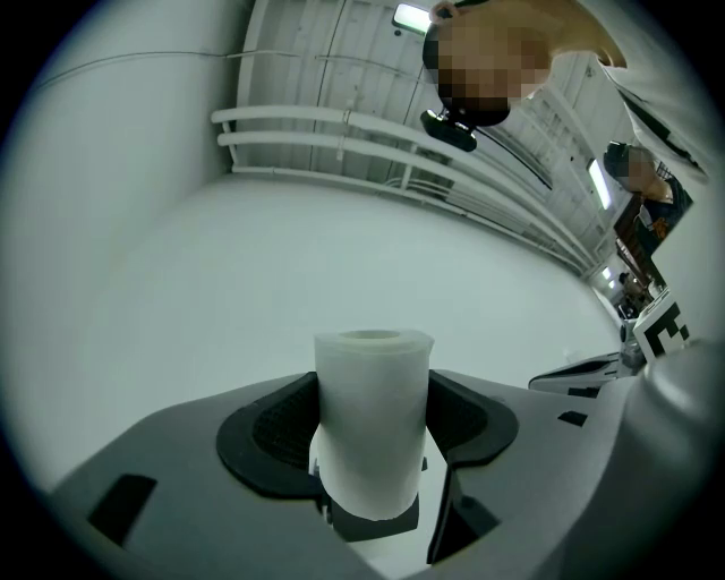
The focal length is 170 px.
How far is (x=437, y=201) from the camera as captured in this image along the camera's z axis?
1190 mm

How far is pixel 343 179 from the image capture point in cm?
105.3

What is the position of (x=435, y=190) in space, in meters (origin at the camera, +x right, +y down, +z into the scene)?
(0.572, -0.790, 1.214)

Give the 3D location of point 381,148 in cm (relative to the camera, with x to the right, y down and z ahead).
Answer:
(10.8, -90.8, 92.7)

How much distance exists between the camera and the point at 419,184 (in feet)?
3.909

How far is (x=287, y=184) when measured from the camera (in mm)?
1023

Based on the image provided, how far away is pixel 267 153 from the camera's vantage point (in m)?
1.123

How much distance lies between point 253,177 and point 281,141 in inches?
15.43

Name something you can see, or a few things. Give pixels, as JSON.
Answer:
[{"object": "roll", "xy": [373, 432]}]

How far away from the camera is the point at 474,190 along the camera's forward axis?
1194mm

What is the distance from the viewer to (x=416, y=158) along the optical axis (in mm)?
972

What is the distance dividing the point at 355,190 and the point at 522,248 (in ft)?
5.873

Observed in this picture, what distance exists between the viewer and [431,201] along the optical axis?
1183 millimetres

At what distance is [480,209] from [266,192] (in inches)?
67.93

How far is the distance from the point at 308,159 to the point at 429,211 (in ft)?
3.625
